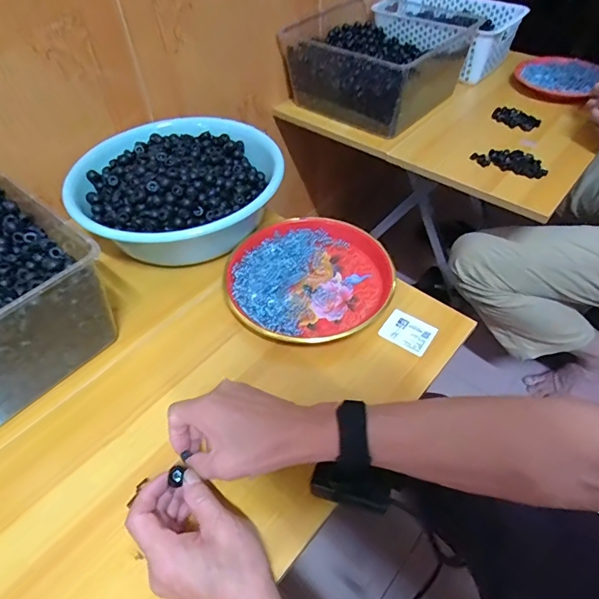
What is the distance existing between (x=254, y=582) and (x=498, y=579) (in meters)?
0.379

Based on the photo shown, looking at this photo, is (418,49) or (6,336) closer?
(6,336)

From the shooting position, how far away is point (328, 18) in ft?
2.902

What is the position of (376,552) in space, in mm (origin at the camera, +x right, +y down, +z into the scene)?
(142, 464, 792)

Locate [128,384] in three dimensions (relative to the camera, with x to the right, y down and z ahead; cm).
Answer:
(-21.3, 10.5, 53.9)

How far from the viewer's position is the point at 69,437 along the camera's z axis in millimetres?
495

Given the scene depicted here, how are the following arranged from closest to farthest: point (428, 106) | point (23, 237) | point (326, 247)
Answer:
point (23, 237) → point (326, 247) → point (428, 106)

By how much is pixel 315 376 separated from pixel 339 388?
0.033 metres

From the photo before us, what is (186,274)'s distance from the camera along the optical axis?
60.3 centimetres

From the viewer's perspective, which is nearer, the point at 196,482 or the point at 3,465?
the point at 196,482

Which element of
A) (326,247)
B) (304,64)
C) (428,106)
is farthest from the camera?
(428,106)

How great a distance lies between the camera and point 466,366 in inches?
41.64

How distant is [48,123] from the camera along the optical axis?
60.7cm

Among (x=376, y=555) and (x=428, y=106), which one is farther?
(x=428, y=106)

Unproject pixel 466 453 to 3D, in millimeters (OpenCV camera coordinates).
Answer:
(128, 118, 331)

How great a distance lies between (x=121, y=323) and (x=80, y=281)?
0.423 feet

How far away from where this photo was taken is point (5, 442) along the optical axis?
470 mm

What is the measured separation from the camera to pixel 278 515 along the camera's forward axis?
403 millimetres

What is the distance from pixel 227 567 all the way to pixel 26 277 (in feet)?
1.245

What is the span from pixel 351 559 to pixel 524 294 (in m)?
0.573

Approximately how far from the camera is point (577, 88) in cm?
85.0

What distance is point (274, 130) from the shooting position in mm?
926

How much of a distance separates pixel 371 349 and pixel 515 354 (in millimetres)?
541
